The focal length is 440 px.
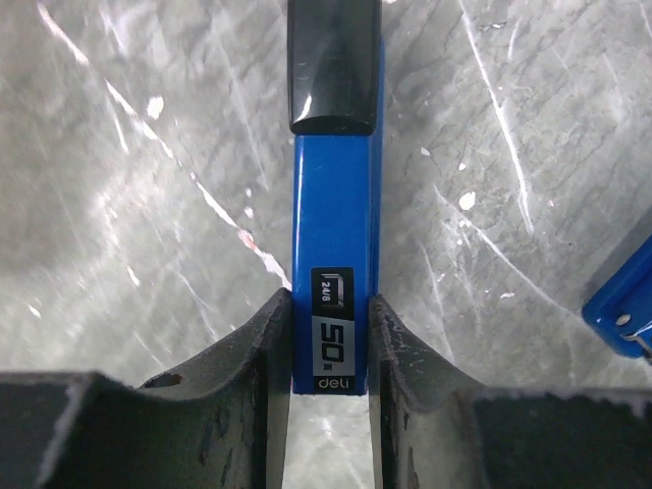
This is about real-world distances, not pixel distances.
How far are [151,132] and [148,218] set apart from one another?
0.122 feet

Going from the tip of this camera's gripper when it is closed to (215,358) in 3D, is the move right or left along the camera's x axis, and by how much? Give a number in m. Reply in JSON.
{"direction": "left", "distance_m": 0.025}

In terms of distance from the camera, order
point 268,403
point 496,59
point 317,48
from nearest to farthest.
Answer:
point 268,403 → point 317,48 → point 496,59

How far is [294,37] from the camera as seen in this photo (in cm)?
12.6

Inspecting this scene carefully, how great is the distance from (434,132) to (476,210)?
0.04 m

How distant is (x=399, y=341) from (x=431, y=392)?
0.03m

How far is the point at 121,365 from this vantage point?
0.20 meters

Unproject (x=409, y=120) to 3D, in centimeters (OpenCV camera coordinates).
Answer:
(3.6, -5.4, 19.0)

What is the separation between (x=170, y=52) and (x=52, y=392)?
189 millimetres

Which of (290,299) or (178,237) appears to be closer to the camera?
(290,299)

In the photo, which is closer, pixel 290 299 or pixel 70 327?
pixel 290 299

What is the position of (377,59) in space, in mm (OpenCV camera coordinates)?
(15, -54, 128)

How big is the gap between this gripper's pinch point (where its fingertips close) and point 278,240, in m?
0.06

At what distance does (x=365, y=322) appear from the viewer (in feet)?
0.44

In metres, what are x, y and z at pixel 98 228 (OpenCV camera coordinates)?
(-0.100, -0.007, 0.198)

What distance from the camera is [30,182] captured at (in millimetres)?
198

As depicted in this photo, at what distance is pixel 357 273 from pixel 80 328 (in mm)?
141

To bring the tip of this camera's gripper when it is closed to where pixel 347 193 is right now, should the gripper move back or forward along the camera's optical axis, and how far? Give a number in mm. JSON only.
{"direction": "back", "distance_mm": 18}

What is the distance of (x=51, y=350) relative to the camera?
0.666 ft

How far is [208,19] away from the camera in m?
0.19

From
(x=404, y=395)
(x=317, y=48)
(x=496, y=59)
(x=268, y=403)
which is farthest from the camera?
(x=496, y=59)

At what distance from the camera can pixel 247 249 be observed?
19.7cm

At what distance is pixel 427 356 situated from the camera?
8.9 cm

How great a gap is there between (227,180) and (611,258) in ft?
0.58

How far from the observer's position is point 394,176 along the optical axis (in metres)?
0.19

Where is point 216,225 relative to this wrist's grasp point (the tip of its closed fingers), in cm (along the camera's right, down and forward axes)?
(-5.1, -2.7, 4.7)

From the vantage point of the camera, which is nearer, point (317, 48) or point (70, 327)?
point (317, 48)
